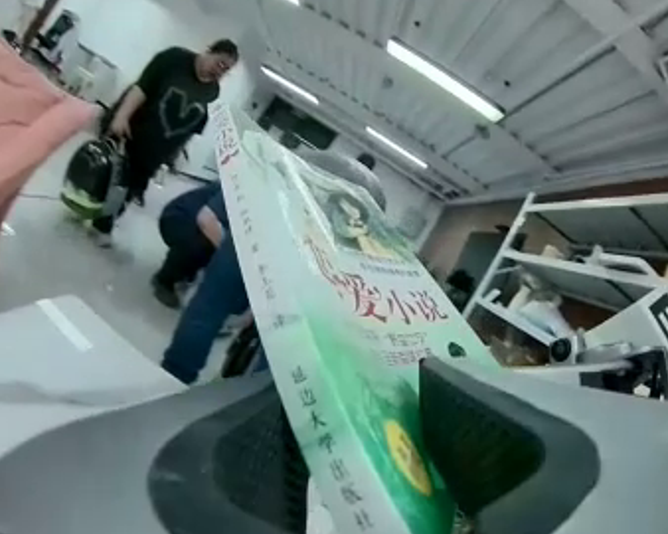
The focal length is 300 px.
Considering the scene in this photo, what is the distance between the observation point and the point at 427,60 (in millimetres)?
2087

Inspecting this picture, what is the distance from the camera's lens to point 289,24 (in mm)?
3250

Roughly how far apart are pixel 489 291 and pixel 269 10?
434.6 cm

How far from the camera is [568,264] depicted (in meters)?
1.393

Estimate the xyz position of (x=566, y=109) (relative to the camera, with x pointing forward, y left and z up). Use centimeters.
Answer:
(197.0, -208.9, 135.1)

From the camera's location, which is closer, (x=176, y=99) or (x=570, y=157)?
(x=176, y=99)

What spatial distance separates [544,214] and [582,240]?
1.402 feet

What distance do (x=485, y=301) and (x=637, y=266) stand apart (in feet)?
3.979

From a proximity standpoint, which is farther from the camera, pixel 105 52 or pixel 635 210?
pixel 105 52

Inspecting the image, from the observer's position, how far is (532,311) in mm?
1589

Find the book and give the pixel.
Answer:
[323, 364]

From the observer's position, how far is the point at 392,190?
5290 millimetres

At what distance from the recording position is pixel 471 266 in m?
3.140

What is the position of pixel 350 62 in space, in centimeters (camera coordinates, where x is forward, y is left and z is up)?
(352.4, -18.9, 282.3)

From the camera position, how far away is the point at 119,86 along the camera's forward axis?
3776mm

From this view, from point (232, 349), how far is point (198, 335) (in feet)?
1.077

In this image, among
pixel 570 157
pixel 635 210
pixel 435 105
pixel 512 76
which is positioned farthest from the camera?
pixel 435 105

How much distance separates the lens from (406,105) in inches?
153.07
